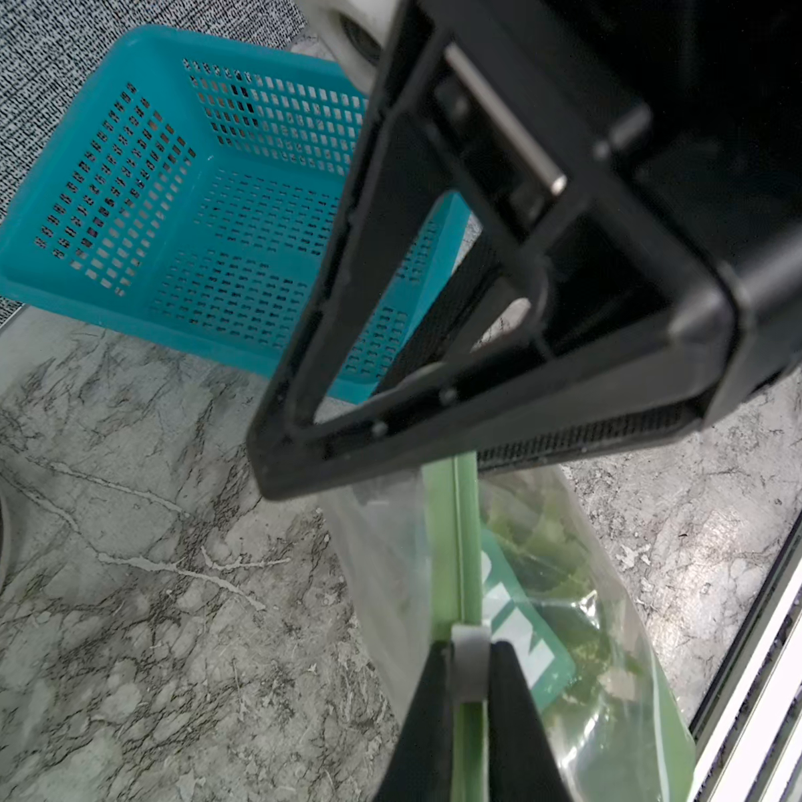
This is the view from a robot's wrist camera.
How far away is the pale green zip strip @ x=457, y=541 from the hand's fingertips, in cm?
2.5 cm

